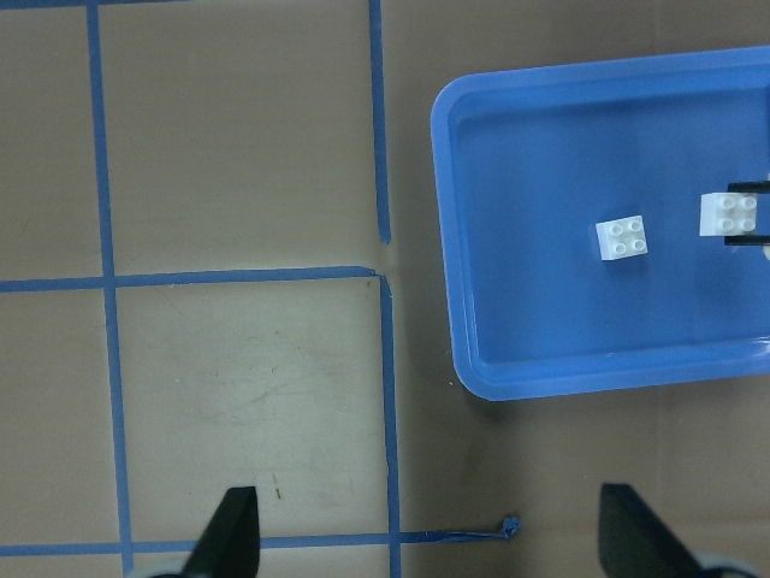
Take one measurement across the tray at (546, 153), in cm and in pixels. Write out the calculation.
True span ≈ 26.3 cm
Opposite edges: (597, 63), (629, 387)
Span in the image = √((629 − 597)² + (387 − 63)²) = 326 px
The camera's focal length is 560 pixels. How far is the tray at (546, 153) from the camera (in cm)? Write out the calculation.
Distance = focal length × true span / span in the image = 560 × 26.3 / 326 = 45.2 cm
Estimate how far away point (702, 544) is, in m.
0.503
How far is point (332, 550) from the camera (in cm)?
50.3
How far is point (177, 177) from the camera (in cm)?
48.4
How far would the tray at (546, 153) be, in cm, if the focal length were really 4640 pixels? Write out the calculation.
Distance = focal length × true span / span in the image = 4640 × 26.3 / 326 = 374.3 cm
